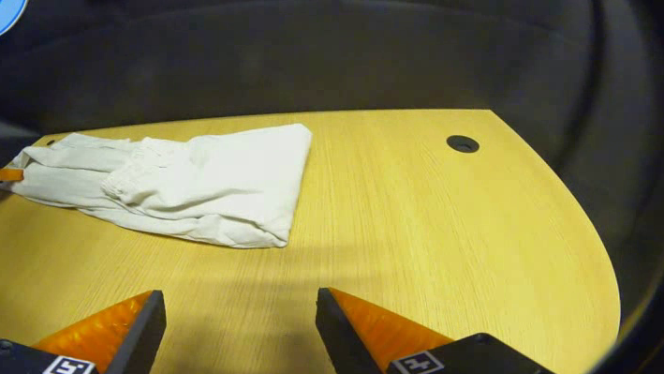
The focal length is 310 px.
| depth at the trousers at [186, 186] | 30.8 cm |
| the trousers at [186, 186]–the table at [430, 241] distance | 27.5 cm |
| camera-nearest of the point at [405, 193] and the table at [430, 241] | the table at [430, 241] |
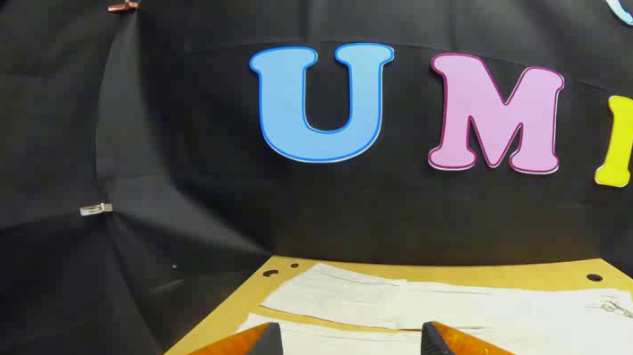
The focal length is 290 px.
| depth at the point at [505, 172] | 58.9 cm |
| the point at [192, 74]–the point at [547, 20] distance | 97.9 cm |
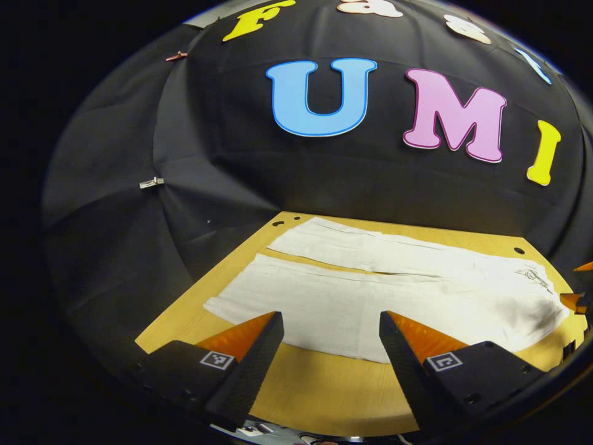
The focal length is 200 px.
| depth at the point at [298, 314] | 34.0 cm |
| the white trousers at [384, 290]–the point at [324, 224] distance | 37.2 cm |
